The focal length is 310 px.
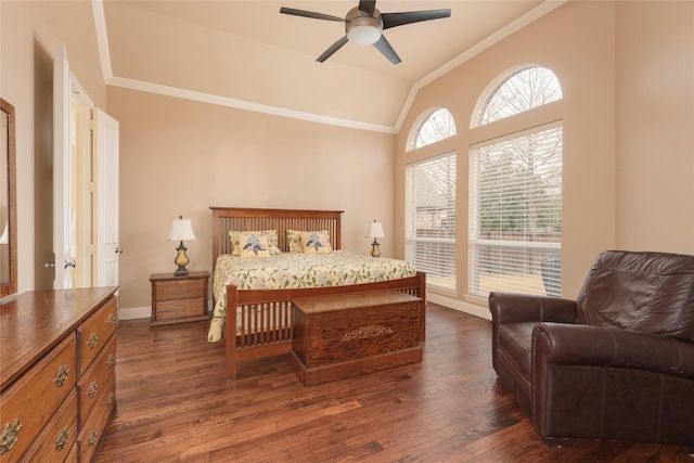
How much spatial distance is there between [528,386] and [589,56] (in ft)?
10.0

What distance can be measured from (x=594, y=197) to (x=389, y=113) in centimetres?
342

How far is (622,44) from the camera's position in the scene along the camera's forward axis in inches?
107

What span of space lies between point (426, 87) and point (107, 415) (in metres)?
5.29

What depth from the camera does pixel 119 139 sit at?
12.7 ft

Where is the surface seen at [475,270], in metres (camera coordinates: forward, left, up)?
(4.16, -1.72, -0.52)

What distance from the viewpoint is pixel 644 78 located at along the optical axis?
2.58 metres

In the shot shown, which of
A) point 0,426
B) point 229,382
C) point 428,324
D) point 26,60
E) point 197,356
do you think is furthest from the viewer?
point 428,324

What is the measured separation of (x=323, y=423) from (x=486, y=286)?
296 centimetres

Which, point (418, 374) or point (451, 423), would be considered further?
point (418, 374)

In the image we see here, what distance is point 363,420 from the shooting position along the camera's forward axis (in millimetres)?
1878

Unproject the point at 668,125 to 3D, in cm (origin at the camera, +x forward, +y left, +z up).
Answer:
(244, -253, 84)

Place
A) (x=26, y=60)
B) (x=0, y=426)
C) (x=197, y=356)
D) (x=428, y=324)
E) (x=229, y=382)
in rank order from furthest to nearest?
(x=428, y=324) > (x=197, y=356) > (x=229, y=382) > (x=26, y=60) > (x=0, y=426)

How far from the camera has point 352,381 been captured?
2355 mm

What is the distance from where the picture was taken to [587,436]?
160 centimetres

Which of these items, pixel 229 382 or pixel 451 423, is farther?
pixel 229 382

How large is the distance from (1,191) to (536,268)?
4313 mm

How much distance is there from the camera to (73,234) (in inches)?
116

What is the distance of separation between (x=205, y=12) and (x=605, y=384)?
15.0 feet

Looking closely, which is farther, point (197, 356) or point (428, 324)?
point (428, 324)

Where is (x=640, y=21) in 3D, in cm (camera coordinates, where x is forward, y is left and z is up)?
(259, -245, 175)

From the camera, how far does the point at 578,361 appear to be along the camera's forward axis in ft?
5.14

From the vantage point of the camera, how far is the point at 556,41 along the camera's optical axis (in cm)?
318
